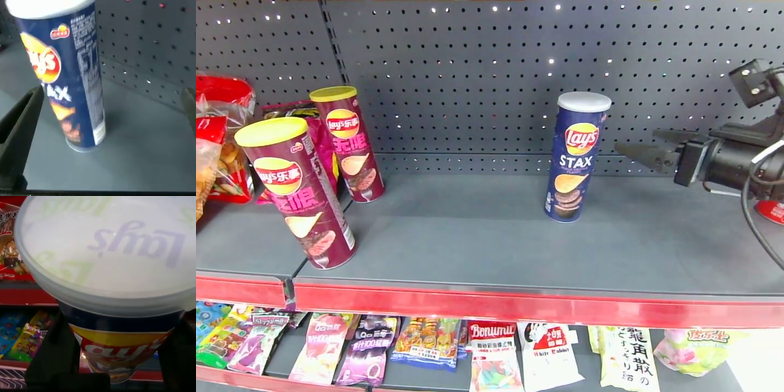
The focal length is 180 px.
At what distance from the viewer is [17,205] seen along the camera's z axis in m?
0.476

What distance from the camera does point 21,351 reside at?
757 millimetres

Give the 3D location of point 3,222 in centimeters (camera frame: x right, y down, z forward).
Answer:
(-25.3, -19.3, 48.2)

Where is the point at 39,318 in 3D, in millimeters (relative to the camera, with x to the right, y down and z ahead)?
(-283, 120, 865)

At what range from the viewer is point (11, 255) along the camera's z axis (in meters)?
0.437

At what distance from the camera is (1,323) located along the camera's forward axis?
866 millimetres

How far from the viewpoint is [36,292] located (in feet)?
1.343

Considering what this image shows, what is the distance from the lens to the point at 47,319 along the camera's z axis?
2.820ft

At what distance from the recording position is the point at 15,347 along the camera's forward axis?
77.1 centimetres

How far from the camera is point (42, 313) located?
885 mm

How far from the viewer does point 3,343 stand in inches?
31.62
